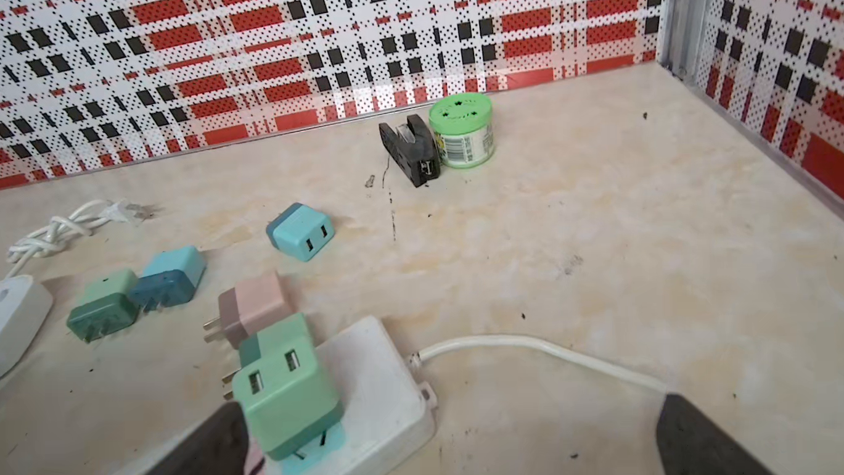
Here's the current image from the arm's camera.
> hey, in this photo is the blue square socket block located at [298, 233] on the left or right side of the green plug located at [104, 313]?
right
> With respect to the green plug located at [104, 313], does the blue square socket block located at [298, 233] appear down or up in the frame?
up
